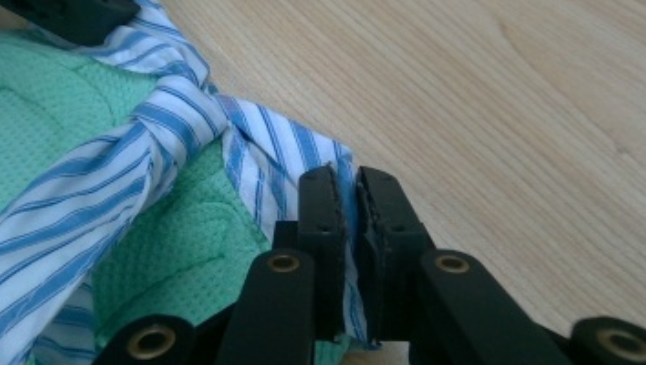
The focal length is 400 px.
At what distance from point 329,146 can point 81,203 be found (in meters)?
0.053

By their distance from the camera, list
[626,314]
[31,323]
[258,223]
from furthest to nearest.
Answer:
[626,314] > [258,223] > [31,323]

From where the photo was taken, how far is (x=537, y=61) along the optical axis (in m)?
0.137

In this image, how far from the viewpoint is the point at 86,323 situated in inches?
3.14

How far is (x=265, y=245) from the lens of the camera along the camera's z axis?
0.091 metres

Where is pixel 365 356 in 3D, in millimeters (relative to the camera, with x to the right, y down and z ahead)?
(11, 43, 99)

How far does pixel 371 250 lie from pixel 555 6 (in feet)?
0.414

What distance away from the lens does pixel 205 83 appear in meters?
0.103

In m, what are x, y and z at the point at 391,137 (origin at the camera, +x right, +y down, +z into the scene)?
(0.022, -0.014, 0.126)

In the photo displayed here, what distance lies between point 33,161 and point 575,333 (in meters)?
0.115

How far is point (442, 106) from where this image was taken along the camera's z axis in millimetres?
130

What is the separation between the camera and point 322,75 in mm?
133

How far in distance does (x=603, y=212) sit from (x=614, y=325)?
0.252 ft

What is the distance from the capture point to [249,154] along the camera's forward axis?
0.095 m

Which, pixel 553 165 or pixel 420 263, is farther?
pixel 553 165

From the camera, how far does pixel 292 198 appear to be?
3.66 inches

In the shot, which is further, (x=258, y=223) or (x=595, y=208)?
(x=595, y=208)

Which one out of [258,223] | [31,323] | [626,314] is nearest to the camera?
[31,323]

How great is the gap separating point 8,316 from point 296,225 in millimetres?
54

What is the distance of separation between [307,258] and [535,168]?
0.090 m

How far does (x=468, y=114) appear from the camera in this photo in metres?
0.130

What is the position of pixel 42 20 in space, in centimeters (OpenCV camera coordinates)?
(-7.3, -4.2, 9.9)
